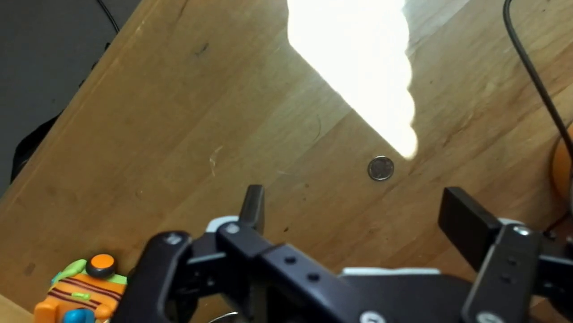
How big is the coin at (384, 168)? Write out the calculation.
Real size ≈ 2.5 cm
Opposite edges: (367, 168), (394, 168)
Size in pixels = 394 - 367 = 27 px
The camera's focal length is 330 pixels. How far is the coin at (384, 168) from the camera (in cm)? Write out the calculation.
Depth = focal length * real size / size in pixels = 330 * 2.5 / 27 = 30.6 cm
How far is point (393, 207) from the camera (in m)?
0.322
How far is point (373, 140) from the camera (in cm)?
30.0
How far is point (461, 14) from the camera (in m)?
0.261
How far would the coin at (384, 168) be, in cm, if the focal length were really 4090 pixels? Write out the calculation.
Depth = focal length * real size / size in pixels = 4090 * 2.5 / 27 = 378.7 cm
